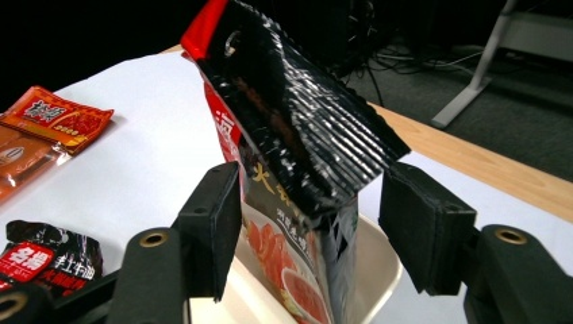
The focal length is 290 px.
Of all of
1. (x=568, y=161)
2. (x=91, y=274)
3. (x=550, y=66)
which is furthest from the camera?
(x=550, y=66)

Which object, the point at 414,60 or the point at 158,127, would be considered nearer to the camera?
the point at 158,127

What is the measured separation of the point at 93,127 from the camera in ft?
1.37

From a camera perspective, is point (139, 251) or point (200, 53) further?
point (200, 53)

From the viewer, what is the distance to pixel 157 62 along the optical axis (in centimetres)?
55.9

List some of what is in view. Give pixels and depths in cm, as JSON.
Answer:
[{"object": "black-topped packet", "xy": [42, 259], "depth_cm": 27.5}, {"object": "orange packet", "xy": [57, 120], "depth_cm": 43.4}]

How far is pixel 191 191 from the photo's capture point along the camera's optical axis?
333mm

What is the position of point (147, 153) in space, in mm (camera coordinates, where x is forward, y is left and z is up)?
(384, 181, 11)

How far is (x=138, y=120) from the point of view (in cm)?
43.6

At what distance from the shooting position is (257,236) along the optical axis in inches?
7.83

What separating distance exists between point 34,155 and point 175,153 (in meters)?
0.18

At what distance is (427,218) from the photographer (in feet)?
0.24

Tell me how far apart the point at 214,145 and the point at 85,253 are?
181 millimetres

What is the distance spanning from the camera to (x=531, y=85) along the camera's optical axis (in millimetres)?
1538

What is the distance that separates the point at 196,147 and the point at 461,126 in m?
1.36

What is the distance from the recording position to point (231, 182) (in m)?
0.09

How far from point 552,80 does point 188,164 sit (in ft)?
6.54

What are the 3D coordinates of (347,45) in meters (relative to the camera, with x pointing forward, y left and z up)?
(1.629, -0.344, 0.649)
